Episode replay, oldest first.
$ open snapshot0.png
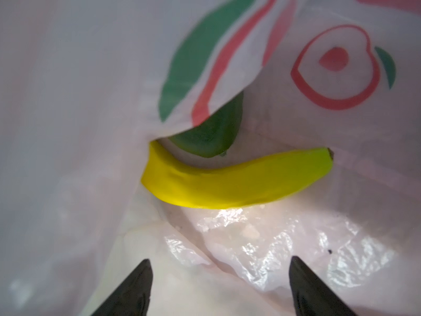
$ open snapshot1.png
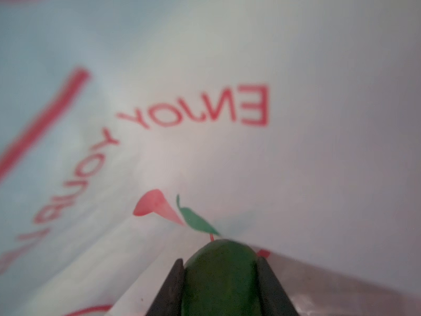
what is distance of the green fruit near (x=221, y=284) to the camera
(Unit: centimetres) ~7.7 centimetres
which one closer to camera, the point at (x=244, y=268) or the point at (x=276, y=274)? the point at (x=244, y=268)
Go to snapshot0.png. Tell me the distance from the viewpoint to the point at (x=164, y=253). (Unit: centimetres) ~18.4 centimetres
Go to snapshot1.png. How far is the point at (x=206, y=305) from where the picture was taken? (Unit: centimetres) ~7.3 centimetres
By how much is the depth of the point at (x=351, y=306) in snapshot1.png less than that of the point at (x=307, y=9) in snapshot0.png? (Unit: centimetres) 2.4 centimetres
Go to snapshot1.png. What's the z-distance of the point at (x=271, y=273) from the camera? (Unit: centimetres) ~7.8 centimetres
